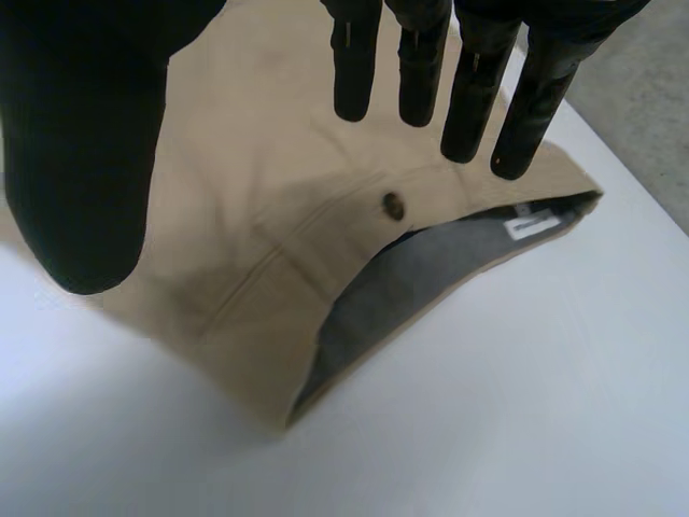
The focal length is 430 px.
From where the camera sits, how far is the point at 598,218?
0.466 meters

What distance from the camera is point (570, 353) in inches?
14.66

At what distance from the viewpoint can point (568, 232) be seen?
44.1cm

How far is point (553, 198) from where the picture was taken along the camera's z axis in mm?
453

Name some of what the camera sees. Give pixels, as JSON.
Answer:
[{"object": "button", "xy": [394, 204]}]

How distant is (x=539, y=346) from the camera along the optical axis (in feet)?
1.202

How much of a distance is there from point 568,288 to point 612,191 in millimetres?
182

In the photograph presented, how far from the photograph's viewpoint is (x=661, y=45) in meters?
0.510

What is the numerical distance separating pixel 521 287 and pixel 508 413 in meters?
0.118

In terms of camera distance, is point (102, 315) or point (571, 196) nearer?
point (102, 315)

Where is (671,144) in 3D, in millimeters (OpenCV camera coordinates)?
(413, -138, 525)

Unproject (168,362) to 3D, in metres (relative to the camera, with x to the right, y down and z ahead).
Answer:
(-0.111, 0.069, 0.272)

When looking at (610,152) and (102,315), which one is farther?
(610,152)

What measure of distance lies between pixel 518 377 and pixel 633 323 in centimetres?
16.2

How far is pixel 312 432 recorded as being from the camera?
10.98 inches

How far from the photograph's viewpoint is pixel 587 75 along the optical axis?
0.576m

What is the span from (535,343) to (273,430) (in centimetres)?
23.5

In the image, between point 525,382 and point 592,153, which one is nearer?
point 525,382
